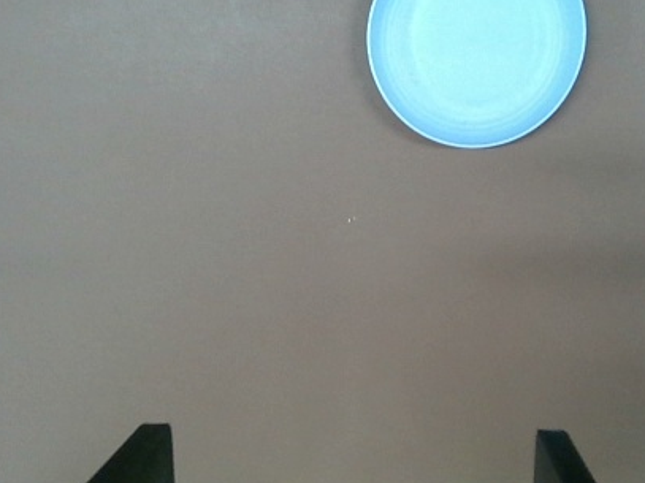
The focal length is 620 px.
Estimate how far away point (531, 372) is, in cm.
66.0
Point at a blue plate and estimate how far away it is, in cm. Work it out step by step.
Location: (476, 35)
Opposite edges: (366, 35), (587, 35)
Apparent size = 587 − 366 = 221 px
Actual size ≈ 20.0 cm
Distance = focal length × actual size / apparent size = 620 × 20.0 / 221 = 56.1 cm
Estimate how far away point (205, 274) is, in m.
0.654
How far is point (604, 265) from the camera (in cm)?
62.8
